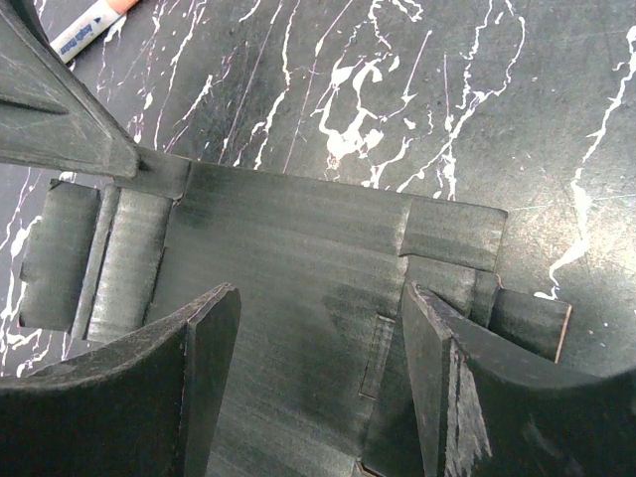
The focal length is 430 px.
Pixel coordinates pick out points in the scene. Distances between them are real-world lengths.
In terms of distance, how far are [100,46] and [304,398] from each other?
25.5 cm

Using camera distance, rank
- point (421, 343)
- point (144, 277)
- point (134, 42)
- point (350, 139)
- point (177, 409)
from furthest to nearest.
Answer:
point (134, 42), point (144, 277), point (350, 139), point (421, 343), point (177, 409)

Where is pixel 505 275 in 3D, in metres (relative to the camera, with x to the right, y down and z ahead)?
(0.062, 0.012, 0.139)

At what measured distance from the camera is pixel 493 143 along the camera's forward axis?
0.479ft

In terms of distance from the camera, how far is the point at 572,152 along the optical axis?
0.133 metres

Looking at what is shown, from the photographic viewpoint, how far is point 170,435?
90 millimetres

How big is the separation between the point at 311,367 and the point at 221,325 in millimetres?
55

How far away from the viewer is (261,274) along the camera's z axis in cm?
18.8

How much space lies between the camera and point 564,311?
12.8cm

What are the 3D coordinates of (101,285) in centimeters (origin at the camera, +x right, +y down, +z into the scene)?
(-10.7, 2.3, 21.8)

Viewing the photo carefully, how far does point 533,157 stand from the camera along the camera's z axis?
0.139 m

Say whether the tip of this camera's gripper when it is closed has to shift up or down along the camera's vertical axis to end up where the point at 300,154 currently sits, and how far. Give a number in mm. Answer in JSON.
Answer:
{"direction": "up", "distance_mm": 56}

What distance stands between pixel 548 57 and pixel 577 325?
8.8 centimetres

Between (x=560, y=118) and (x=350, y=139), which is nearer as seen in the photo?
(x=560, y=118)

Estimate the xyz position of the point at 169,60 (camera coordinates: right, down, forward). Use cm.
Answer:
(-8.2, -9.9, 24.4)

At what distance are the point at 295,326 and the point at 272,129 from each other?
3.50 inches

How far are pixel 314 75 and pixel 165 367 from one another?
0.144 metres

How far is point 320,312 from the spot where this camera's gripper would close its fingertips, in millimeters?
25

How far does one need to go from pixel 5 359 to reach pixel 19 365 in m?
0.018

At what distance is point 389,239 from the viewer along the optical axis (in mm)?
161

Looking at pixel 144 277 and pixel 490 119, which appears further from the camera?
pixel 144 277

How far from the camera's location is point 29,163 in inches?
7.12

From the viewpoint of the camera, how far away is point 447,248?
14.9cm

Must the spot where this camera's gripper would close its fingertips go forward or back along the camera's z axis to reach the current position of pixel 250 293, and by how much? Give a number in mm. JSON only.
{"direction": "forward", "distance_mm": 41}

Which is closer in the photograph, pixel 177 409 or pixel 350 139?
pixel 177 409

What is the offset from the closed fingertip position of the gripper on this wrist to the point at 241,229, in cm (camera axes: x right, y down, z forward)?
(-3.4, -2.3, 4.8)

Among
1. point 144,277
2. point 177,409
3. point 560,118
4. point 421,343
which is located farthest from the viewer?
point 144,277
